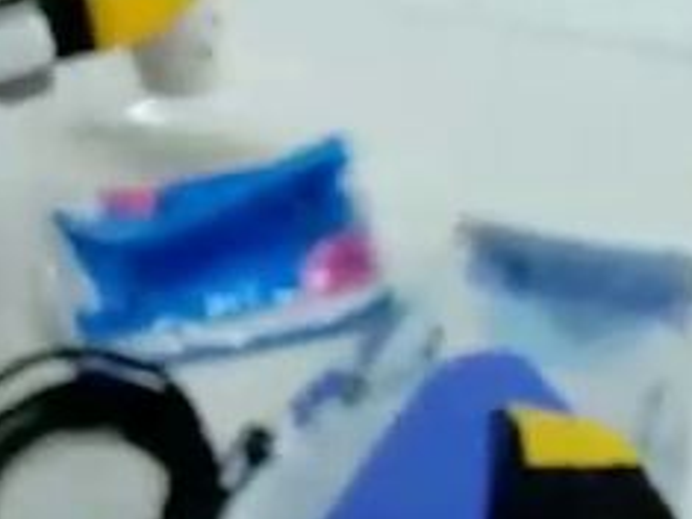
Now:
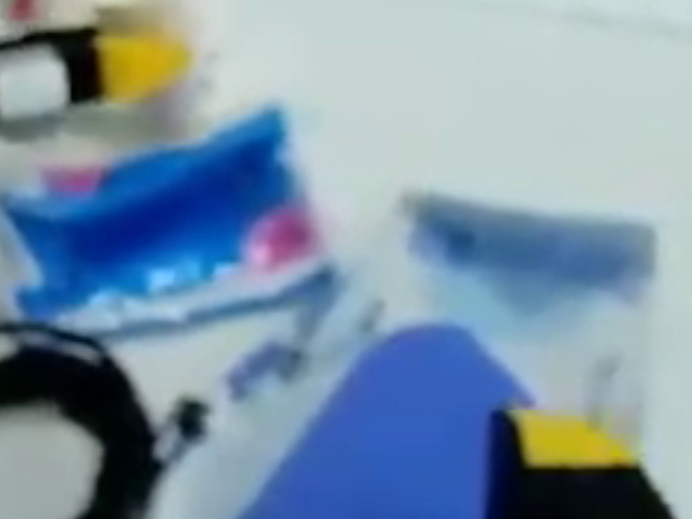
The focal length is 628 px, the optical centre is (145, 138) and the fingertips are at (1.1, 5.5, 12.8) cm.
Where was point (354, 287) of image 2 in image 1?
[413, 314]
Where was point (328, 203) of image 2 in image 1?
[386, 230]
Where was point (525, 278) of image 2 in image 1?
[580, 307]
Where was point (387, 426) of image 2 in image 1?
[448, 452]
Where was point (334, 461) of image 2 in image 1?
[396, 487]
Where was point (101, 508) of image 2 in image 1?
out of view
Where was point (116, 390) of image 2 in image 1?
[181, 418]
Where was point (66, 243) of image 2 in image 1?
[125, 266]
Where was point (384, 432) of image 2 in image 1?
[445, 458]
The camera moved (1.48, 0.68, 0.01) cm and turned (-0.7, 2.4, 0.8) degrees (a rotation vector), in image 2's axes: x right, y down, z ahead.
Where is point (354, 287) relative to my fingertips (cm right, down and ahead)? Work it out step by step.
In image 1: (413, 314)
Lens distortion: too large to triangulate
Depth ≈ 20.7 cm
Right of the camera ≈ 7.3 cm
Down from the camera ≈ 5.2 cm
From the fingertips = (right, down, depth) - fingertips = (7.3, 5.2, 20.7) - (1.1, 5.5, 12.8) = (6.2, -0.3, 7.9) cm
Would the fingertips close on that exact spot? no
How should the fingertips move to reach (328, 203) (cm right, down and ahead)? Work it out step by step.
In image 1: (386, 230)
Lens distortion: too large to triangulate
Depth ≈ 25.7 cm
Right of the camera ≈ 7.7 cm
Down from the camera ≈ 2.8 cm
From the fingertips = (right, down, depth) - fingertips = (7.7, 2.8, 25.7) - (1.1, 5.5, 12.8) = (6.6, -2.7, 12.9) cm
Would the fingertips close on that exact spot? no
